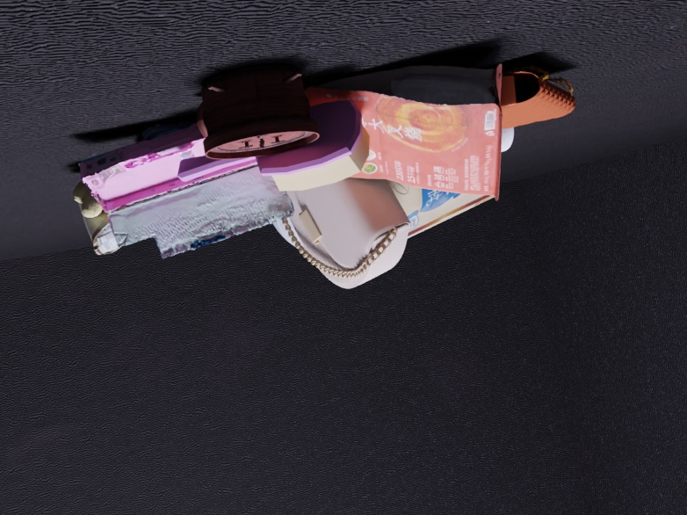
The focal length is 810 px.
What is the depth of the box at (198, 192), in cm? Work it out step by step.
Edges: (96, 252), (283, 192)
Actual size ≈ 24.2 cm
Size in pixels = √((283 − 96)² + (252 − 192)²) = 196 px
Distance = focal length × actual size / size in pixels = 810 × 24.2 / 196 = 100.0 cm
